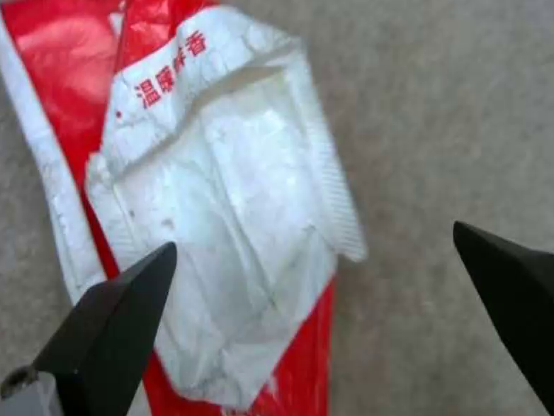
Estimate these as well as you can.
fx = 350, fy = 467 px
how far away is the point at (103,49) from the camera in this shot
4.6 in

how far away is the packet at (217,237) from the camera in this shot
4.6 in

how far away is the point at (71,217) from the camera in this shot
4.2 in

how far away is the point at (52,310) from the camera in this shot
4.7 in

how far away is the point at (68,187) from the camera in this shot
4.3 in

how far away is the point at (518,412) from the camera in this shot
5.9 in

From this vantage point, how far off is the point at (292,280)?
4.7 in

